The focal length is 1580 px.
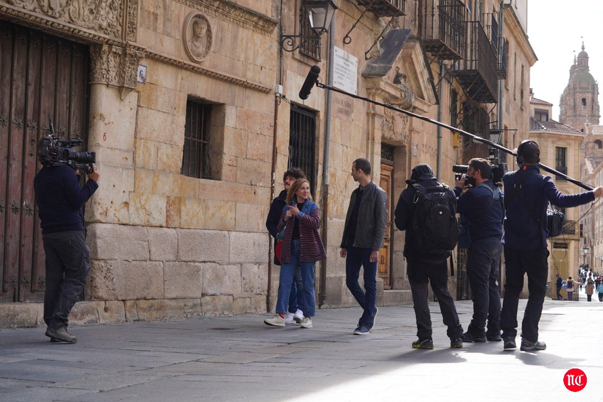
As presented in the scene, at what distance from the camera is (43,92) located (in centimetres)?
1612

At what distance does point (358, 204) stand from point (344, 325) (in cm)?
280

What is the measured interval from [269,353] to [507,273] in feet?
8.07

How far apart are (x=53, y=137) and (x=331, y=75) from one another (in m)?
12.7

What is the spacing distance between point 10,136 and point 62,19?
4.54ft

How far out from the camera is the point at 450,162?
38.1 m

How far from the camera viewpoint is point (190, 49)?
19217 mm

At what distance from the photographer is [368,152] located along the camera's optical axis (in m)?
28.3

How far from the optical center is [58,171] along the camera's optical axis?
13.1 meters

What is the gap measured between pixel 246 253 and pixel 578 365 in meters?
9.71

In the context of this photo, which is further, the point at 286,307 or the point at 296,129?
the point at 296,129

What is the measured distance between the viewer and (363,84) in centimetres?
2802

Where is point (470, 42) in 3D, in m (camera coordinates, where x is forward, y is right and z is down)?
(39.30, 4.23, -3.95)

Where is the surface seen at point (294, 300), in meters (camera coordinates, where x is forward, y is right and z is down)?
(17.84, -0.08, 1.13)

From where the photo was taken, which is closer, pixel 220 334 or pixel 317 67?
pixel 220 334

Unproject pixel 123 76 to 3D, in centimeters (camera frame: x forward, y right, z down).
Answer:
(1732, -196, -137)

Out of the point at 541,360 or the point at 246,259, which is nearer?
the point at 541,360

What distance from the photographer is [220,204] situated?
20296mm

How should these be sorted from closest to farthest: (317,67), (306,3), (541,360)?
(541,360)
(317,67)
(306,3)

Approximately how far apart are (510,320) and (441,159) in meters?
22.7

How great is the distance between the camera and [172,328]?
52.9 feet

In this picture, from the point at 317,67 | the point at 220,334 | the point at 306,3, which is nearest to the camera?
the point at 220,334

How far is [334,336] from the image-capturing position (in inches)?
615
